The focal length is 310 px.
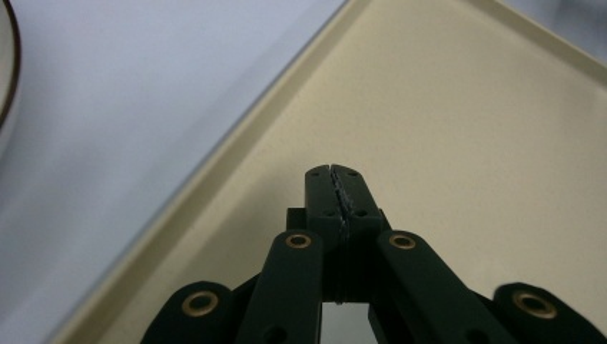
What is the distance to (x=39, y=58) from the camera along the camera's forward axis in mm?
137

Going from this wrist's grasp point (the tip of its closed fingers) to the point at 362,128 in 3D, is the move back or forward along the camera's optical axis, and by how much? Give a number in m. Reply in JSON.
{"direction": "forward", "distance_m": 0.044}

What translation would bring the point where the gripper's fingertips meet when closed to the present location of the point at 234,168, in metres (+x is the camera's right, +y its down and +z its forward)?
(-0.038, -0.009, 0.016)

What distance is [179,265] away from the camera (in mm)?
111

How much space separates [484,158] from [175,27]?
0.179 meters

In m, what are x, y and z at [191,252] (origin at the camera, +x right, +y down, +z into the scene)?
(-0.041, 0.030, 0.114)

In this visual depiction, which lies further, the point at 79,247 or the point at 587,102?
the point at 587,102

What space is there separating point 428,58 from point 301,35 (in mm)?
81

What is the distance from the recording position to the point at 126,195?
121 millimetres

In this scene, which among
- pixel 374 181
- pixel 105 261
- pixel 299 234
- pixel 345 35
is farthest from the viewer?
pixel 345 35

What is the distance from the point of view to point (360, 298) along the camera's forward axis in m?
0.080

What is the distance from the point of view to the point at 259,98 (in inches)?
6.03

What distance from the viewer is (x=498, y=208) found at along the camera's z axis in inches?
6.18

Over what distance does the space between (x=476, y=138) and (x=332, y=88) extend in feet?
0.282

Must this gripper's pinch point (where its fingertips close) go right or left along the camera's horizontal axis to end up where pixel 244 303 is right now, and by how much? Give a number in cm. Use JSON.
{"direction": "left", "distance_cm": 2.1}

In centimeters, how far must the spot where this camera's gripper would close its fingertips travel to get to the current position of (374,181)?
4.0

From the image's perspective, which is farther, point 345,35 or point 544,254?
point 345,35

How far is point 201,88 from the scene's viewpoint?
0.150 meters

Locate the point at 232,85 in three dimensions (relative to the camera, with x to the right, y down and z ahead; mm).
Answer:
(-35, -43, 154)

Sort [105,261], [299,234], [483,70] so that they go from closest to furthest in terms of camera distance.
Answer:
[299,234]
[105,261]
[483,70]

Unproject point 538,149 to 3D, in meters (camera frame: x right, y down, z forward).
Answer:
(0.139, -0.013, 0.182)

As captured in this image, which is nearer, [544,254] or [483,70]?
[544,254]

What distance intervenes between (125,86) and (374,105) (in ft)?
0.398

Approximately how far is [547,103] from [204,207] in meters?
0.224

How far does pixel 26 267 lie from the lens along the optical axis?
4.08 inches

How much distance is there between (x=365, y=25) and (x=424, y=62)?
43 mm

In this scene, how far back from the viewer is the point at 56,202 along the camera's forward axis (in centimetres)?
11.4
